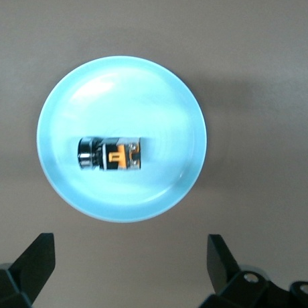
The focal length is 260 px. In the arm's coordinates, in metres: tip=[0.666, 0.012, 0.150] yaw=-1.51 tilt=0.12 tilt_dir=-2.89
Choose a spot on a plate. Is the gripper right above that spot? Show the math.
Plate: pixel (125, 87)
Spot straight below the gripper: (135, 177)
Gap right in the picture ≈ -0.008 m
Gap up in the picture ≈ 0.104 m
Picture right, in the arm's axes = (cos(yaw), sin(yaw)) = (cos(-1.51), sin(-1.51)) = (0.061, -0.998)
Picture up, in the arm's axes = (-sin(yaw), cos(yaw)) = (0.998, 0.061)
Move = gap right · picture right + gap up · picture up = -0.008 · (0.061, -0.998) + 0.104 · (0.998, 0.061) = (0.103, 0.014) m
Goal = tip + move = (0.666, 0.012) + (0.103, 0.014) = (0.769, 0.026) m
Distance to move = √(0.103² + 0.014²) = 0.104 m
Lined up (within 0.02 m)? 0.104 ≥ 0.02, so no
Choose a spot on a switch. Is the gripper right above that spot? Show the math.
Switch: pixel (111, 155)
Spot straight below the gripper: (135, 177)
Gap right in the picture ≈ -0.024 m
Gap up in the picture ≈ 0.035 m
Picture right, in the arm's axes = (cos(yaw), sin(yaw)) = (cos(-1.51), sin(-1.51)) = (0.061, -0.998)
Picture up, in the arm's axes = (-sin(yaw), cos(yaw)) = (0.998, 0.061)
Move = gap right · picture right + gap up · picture up = -0.024 · (0.061, -0.998) + 0.035 · (0.998, 0.061) = (0.033, 0.026) m
Goal = tip + move = (0.666, 0.012) + (0.033, 0.026) = (0.699, 0.038) m
Distance to move = √(0.033² + 0.026²) = 0.042 m
Lined up (within 0.02 m)? 0.042 ≥ 0.02, so no
